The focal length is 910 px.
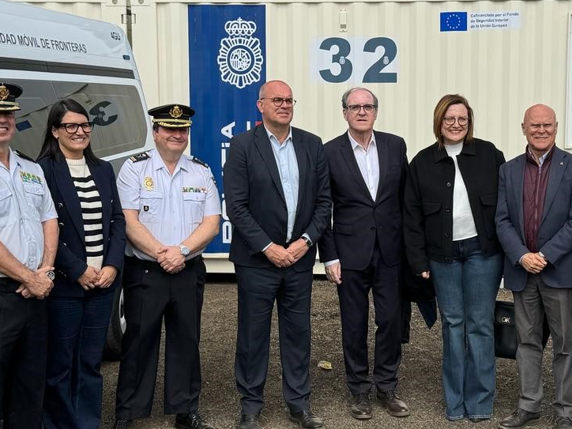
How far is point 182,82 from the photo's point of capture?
9.20m

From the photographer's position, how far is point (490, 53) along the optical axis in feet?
28.0

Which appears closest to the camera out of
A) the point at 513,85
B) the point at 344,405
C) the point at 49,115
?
the point at 49,115

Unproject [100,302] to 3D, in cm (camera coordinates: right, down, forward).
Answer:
(-92, 45, 477)

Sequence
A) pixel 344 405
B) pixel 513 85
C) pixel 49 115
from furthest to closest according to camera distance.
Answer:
pixel 513 85 → pixel 344 405 → pixel 49 115

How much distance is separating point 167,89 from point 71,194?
4867 millimetres

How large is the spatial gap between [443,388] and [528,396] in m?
0.65

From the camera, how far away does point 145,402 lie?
16.8ft

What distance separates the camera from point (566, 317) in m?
4.87

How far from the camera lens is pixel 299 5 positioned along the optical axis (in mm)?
8893

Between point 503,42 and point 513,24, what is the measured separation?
191 millimetres

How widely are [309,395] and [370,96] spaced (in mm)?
1799

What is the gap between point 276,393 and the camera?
5.89 m

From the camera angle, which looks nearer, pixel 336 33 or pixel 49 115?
pixel 49 115

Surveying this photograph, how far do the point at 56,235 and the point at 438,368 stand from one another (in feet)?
10.1

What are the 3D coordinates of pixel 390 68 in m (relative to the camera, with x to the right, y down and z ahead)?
(1.02, -1.42, 8.79)

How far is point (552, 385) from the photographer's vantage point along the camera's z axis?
582cm

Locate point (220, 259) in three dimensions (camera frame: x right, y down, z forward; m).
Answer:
(-0.64, 0.45, 9.35)

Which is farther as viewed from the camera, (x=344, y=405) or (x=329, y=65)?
(x=329, y=65)

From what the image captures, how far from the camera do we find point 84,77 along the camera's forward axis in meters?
6.09

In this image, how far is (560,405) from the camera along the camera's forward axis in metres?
4.97

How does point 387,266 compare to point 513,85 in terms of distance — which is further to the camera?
point 513,85

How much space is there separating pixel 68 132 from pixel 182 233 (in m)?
0.82
